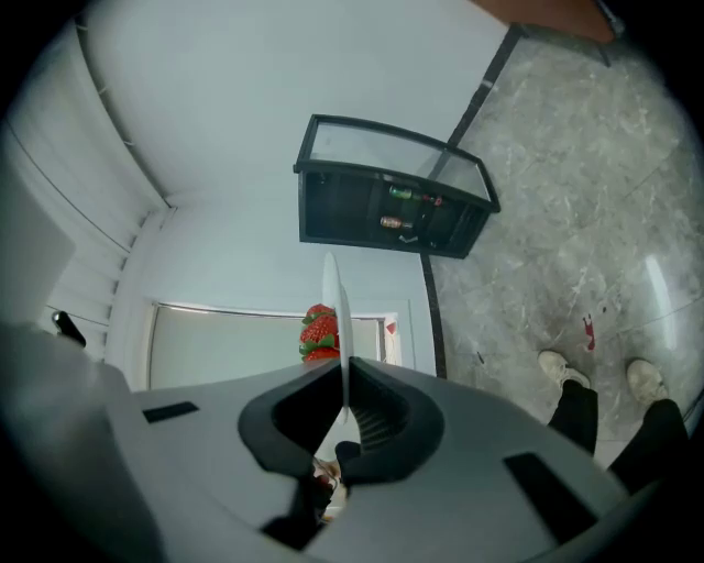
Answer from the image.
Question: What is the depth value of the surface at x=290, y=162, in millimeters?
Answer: Maybe 972 millimeters.

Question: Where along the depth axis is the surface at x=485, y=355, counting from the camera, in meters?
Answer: Its depth is about 0.78 meters.

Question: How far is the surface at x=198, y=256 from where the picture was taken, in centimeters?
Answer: 104 centimeters from the camera.

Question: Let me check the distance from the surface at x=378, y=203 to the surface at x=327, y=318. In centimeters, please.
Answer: That's roughly 90 centimeters.

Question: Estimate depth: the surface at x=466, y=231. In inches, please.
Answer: I'd say 35 inches.

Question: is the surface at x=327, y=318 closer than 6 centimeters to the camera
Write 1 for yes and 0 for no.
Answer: 0

